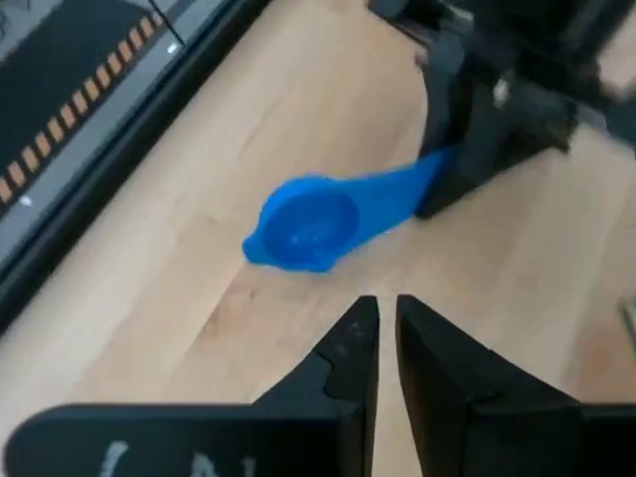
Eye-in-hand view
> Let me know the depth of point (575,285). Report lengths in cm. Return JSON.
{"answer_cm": 22.4}
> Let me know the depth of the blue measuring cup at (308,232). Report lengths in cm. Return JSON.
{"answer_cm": 20.7}
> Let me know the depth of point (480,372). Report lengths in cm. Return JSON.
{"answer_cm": 6.3}
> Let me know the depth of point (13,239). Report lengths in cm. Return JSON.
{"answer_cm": 28.0}
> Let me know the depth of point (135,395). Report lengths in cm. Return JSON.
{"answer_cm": 24.4}
